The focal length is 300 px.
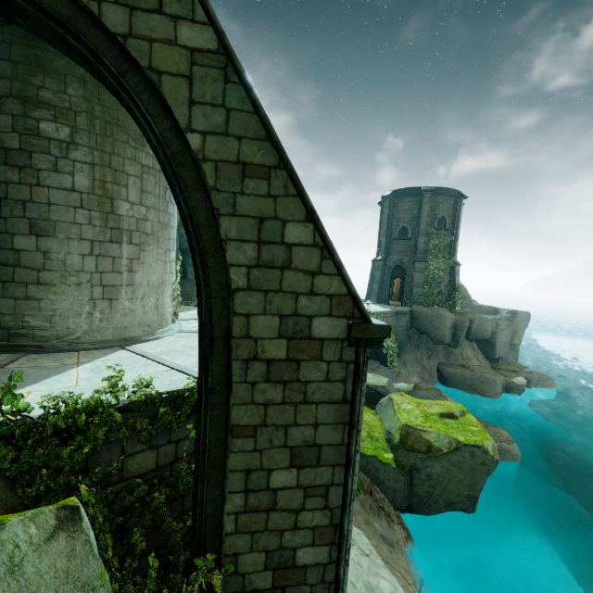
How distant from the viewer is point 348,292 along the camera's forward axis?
391cm

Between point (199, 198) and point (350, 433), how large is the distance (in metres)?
3.63

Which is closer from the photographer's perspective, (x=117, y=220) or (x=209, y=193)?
(x=209, y=193)

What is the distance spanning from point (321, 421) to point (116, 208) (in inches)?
303

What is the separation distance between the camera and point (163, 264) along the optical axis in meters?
9.63

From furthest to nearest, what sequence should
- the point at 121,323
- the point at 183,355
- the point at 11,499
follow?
the point at 121,323 > the point at 183,355 > the point at 11,499

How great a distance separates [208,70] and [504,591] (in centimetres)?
1375

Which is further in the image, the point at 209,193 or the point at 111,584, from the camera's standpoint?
the point at 111,584

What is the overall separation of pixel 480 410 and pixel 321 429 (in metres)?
20.7

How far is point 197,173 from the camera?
3527 mm

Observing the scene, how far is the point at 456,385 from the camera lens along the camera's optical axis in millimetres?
20453

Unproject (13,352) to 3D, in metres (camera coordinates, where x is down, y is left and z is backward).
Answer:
(1.33, 6.69, -7.01)

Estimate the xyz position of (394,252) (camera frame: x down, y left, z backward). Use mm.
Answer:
(-3797, -8433, -25578)

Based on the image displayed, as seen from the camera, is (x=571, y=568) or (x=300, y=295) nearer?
(x=300, y=295)

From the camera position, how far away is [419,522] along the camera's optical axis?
10.1 m

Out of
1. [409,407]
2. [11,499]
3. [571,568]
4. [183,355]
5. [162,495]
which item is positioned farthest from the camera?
[571,568]

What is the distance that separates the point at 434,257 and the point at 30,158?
80.6 feet

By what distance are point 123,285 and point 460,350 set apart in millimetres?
23184

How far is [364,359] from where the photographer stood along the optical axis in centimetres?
417

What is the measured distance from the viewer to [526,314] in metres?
25.8

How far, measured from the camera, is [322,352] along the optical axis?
3945mm

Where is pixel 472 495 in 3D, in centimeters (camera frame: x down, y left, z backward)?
(577, -509, -860)

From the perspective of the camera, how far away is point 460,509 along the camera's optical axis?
28.9ft
